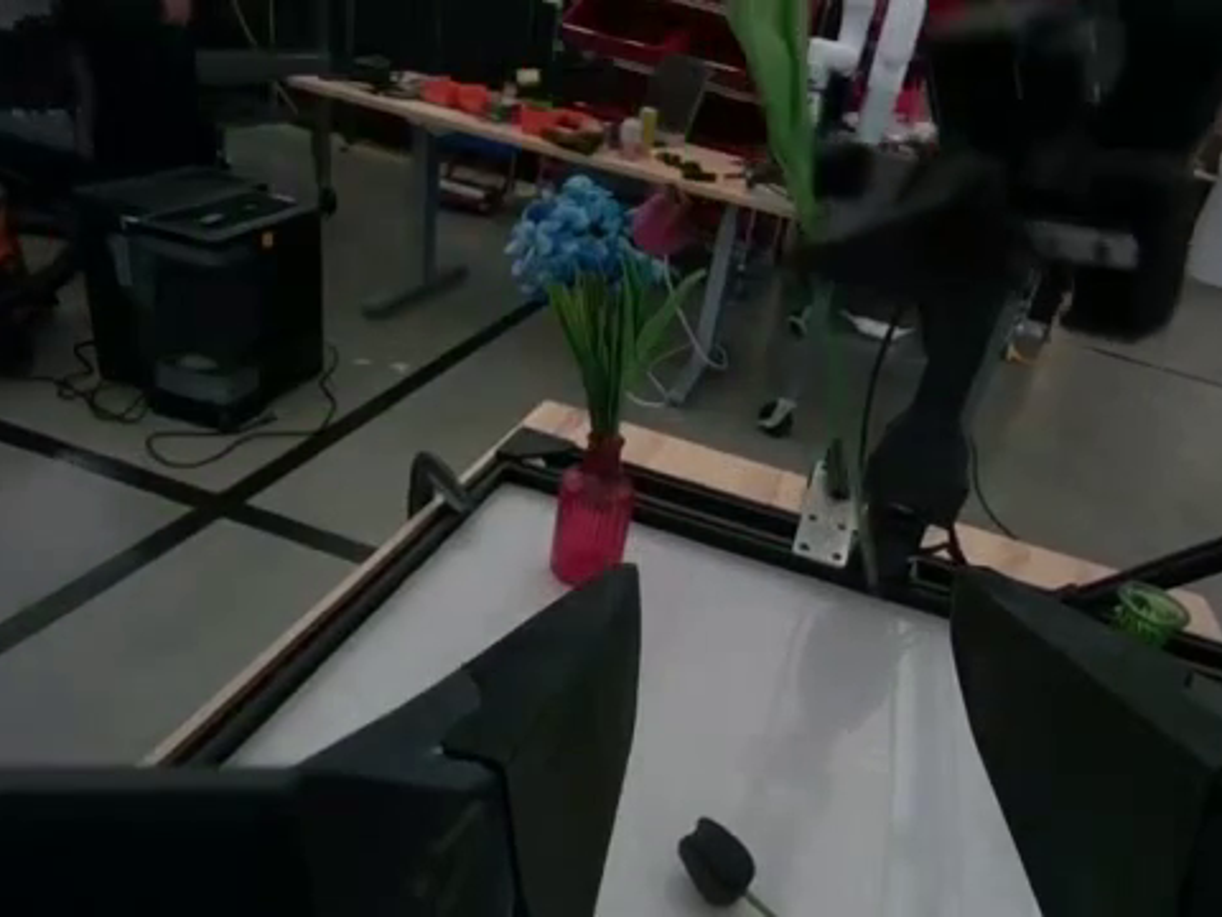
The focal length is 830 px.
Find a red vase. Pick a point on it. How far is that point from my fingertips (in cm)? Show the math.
Where the fingertips would meet: pixel (807, 610), depth ≈ 11.0 cm
Red vase: pixel (599, 492), depth ≈ 61.4 cm
Ahead = object depth - fingertip depth = 61.4 - 11.0 = 50.4 cm
Right of the fingertips ≈ -10.8 cm
Down from the fingertips ≈ 0.1 cm
Distance = sqrt(ahead^2 + right^2 + down^2) = sqrt(50.4^2 + (-10.8)^2 + 0.1^2) = 51.5 cm
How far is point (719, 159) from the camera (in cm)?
303.2
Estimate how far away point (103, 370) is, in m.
2.361
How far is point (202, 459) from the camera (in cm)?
212.7
